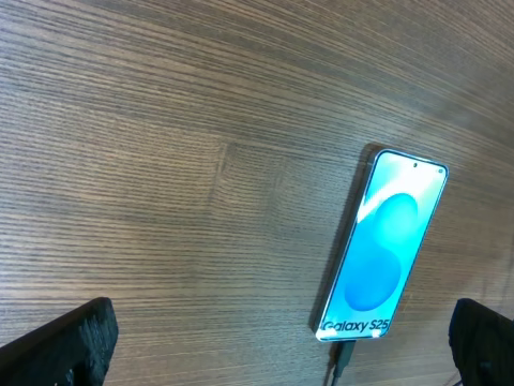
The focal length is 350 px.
Give the along-axis distance from the fingertip plane to the phone at 405,178. Measure in m.
Answer:
0.144 meters.
how far sideways is the phone at 405,178 from the tool tip
Measure in m.
Answer:
Right: 0.080 meters.
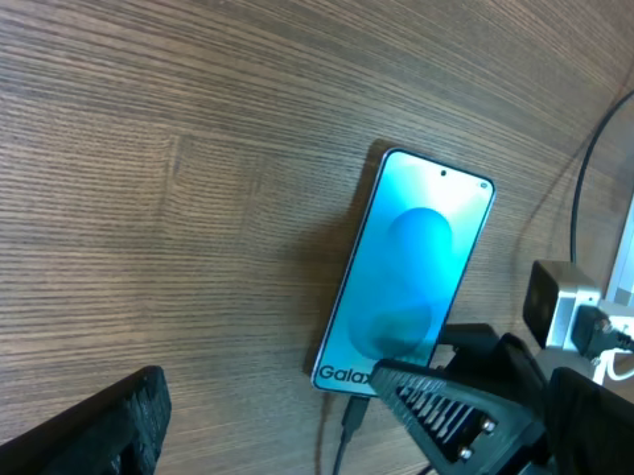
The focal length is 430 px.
Give the along-axis distance from the fingertip plane to the phone at 431,199. Measure in m.
Answer:
0.150 meters.
how far sideways is the phone at 431,199 from the tool tip
Measure in m.
Answer:
Right: 0.038 meters.
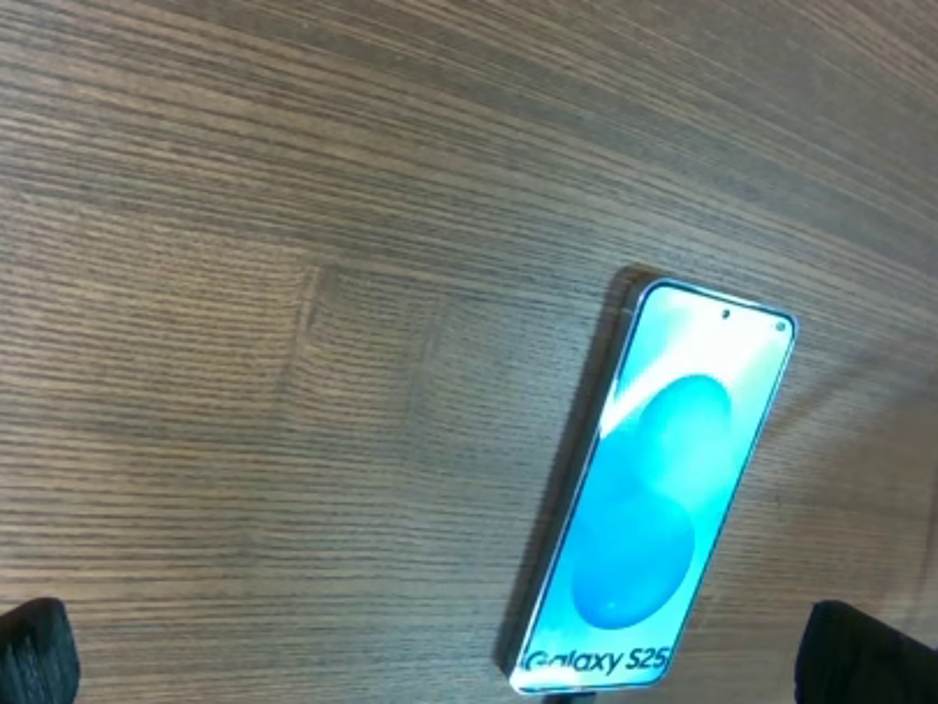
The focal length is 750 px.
Give the along-axis distance from the fingertip plane to the phone at 705,346. Measure in m.
Answer:
0.144 meters.
how far sideways is the phone at 705,346 from the tool tip
Measure in m.
Answer:
Right: 0.081 meters.
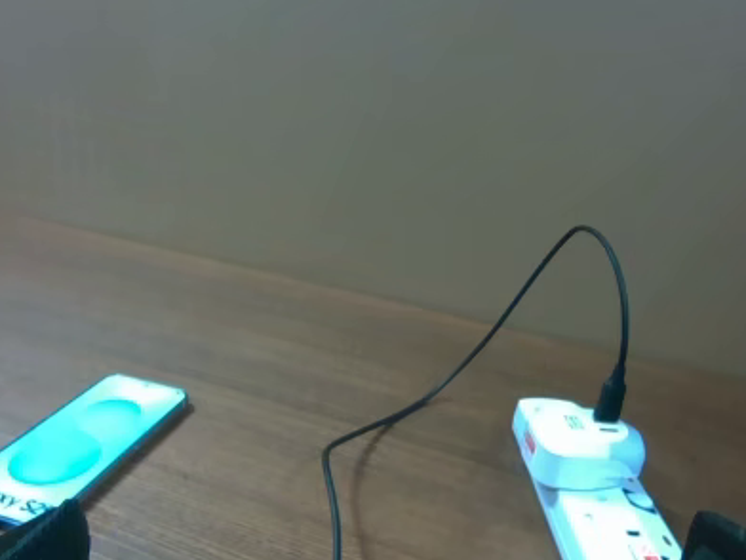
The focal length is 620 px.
Give the along-axis distance from the fingertip plane to the phone at 42,471. Measure in m.
Answer:
0.211 meters.
how far sideways is the phone at 42,471 from the tool tip
Measure in m.
Answer:
Left: 0.200 meters.
